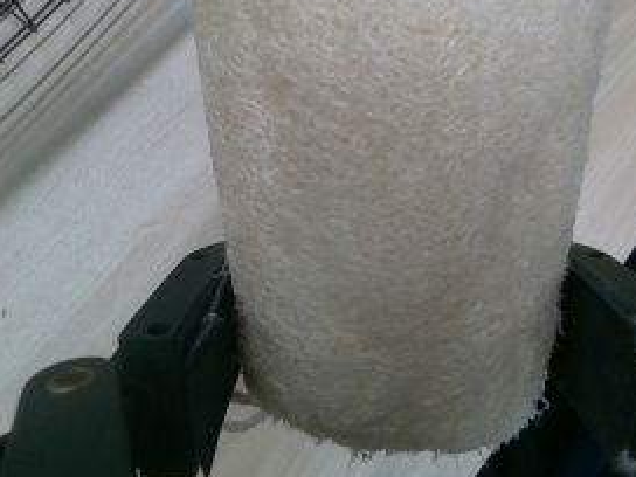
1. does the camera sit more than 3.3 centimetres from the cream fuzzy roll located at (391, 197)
yes
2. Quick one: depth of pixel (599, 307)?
roughly 7.4 centimetres
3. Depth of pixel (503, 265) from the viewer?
roughly 6.1 centimetres
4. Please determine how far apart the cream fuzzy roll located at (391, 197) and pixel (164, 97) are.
roughly 13.3 centimetres
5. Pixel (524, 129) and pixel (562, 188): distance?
roughly 1.0 centimetres
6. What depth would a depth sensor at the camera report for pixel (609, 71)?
roughly 20.5 centimetres
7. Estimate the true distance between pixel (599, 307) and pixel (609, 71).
roughly 17.3 centimetres
